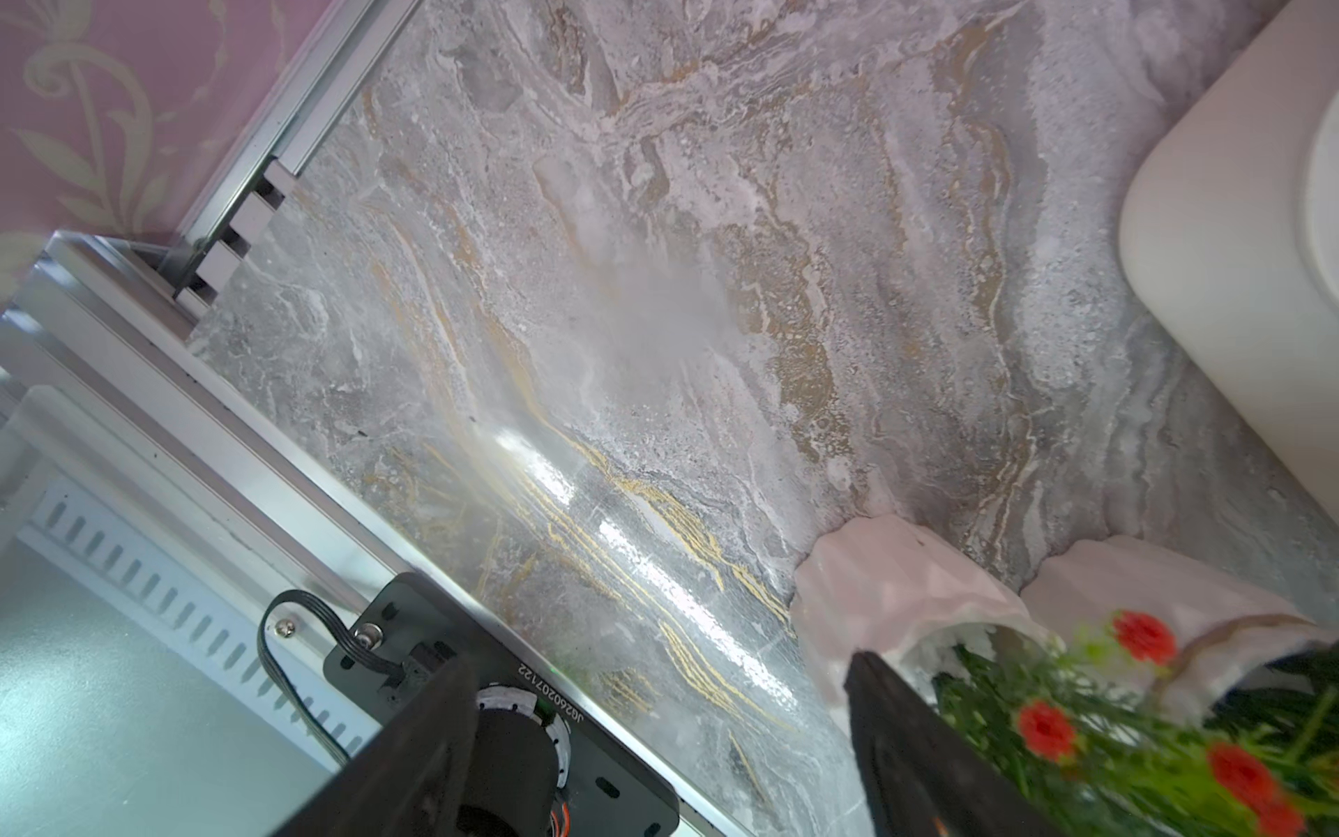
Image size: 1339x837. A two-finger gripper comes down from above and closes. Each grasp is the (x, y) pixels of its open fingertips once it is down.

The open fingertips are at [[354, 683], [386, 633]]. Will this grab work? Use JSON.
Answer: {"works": false, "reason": "misses"}

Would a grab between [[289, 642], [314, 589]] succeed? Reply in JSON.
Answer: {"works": true}

